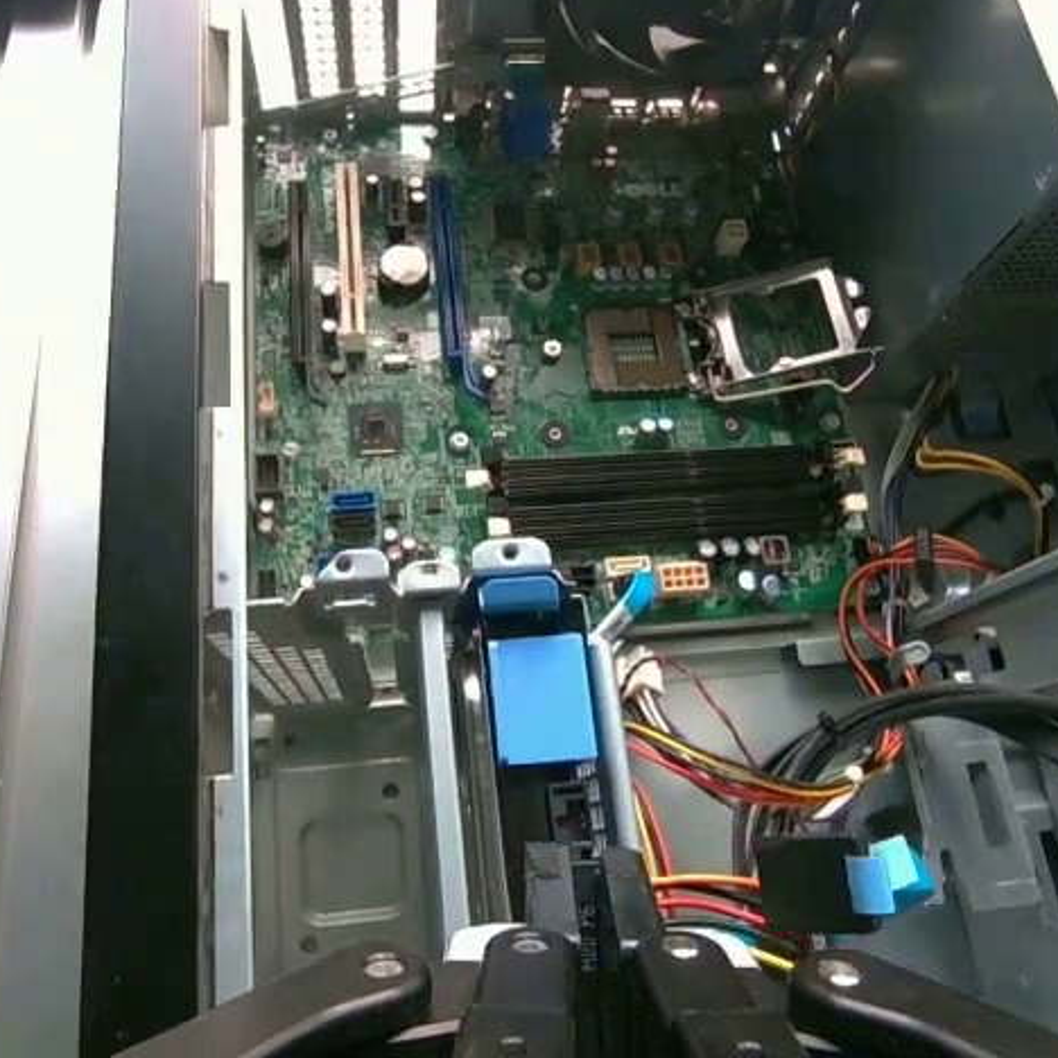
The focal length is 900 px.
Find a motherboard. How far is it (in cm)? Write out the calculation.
Location: (491, 317)
Endpoints: (259, 368), (835, 372)
Size in pixels = sqrt((835 - 259)^2 + (372 - 368)^2) = 576 px
Actual size: about 24.2 cm
Depth = focal length * actual size / size in pixels = 900 * 24.2 / 576 = 37.8 cm
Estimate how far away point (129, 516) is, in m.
0.176
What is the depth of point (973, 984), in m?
0.325
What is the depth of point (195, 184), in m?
0.203
